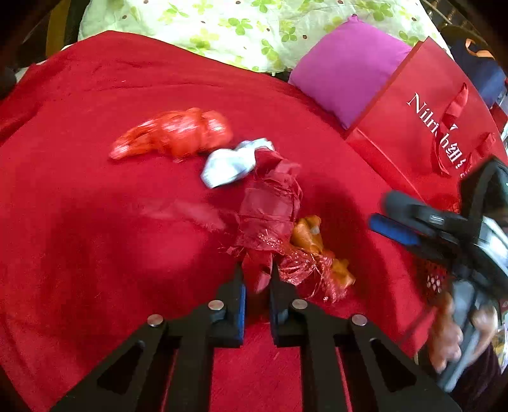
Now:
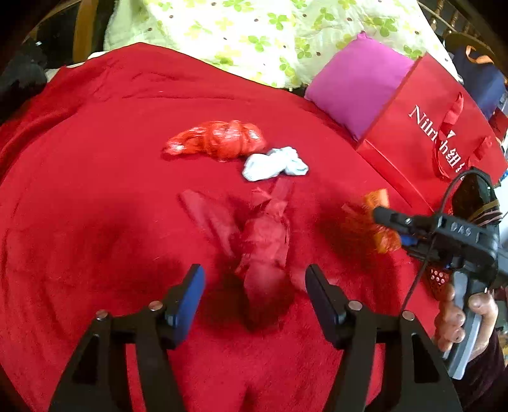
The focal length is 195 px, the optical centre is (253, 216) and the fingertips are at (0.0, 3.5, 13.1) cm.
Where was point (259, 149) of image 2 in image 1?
[224, 143]
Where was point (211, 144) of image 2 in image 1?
[162, 140]
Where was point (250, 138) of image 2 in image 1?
[210, 129]
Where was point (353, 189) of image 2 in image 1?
[340, 185]
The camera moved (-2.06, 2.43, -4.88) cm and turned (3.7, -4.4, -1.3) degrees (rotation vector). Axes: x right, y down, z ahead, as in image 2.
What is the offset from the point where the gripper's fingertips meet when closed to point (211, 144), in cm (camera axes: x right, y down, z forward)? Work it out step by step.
Match in image 1: (162, 140)
Lens distortion: too large to triangulate
Estimated depth ≈ 21.1 cm
Right of the camera ≈ -4.9 cm
Down from the camera ≈ -8.5 cm
Offset = (right, down, depth) - fingertips = (-4.9, -8.5, 21.1) - (0.0, 3.5, 13.1) = (-4.9, -12.0, 8.0) cm
Between the fingers? no
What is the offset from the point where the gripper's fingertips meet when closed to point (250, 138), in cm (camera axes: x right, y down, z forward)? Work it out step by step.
Match in image 1: (210, 129)
Lens distortion: too large to triangulate
Estimated depth ≈ 21.5 cm
Right of the camera ≈ -0.3 cm
Down from the camera ≈ -9.3 cm
Offset = (right, down, depth) - fingertips = (-0.3, -9.3, 21.5) - (0.0, 3.5, 13.1) = (-0.3, -12.8, 8.4) cm
Between the fingers? no
